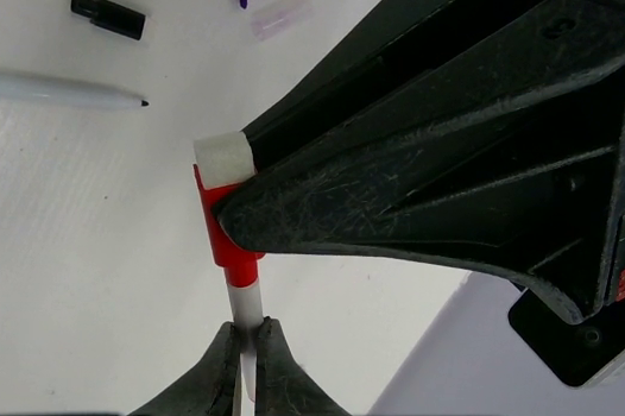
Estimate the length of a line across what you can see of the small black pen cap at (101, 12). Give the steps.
Actual size: about 3.4 cm
Endpoints: (72, 1), (143, 28)
Size in pixels = sqrt((143 - 72)^2 + (28 - 1)^2) = 76 px
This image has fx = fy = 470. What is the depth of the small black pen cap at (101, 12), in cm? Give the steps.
Depth = focal length * actual size / size in pixels = 470 * 3.4 / 76 = 21.0 cm
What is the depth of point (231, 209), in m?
0.099
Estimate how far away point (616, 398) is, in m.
0.501
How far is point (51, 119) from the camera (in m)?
0.243
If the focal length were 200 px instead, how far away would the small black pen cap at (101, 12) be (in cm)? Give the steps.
Depth = focal length * actual size / size in pixels = 200 * 3.4 / 76 = 8.9 cm
